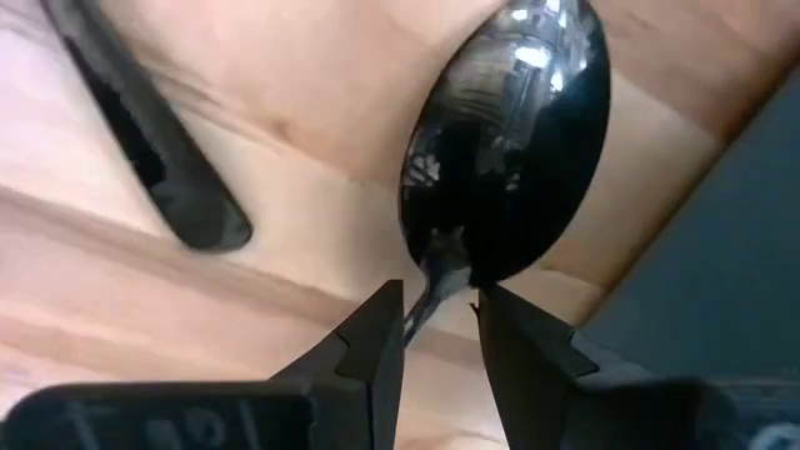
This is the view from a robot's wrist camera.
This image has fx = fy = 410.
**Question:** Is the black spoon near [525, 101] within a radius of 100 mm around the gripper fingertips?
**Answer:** Yes.

